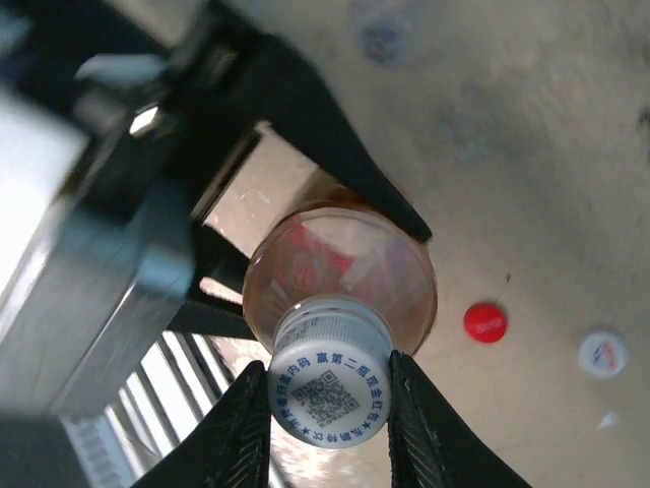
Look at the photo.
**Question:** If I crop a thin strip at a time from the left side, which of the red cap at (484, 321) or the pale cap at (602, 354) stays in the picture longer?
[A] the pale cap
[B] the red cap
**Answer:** A

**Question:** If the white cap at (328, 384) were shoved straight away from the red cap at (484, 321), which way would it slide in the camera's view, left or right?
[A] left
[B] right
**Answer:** A

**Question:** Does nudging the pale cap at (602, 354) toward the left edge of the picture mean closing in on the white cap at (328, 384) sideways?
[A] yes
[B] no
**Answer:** A

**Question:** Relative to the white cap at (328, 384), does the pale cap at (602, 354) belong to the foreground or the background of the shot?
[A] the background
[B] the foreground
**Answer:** A

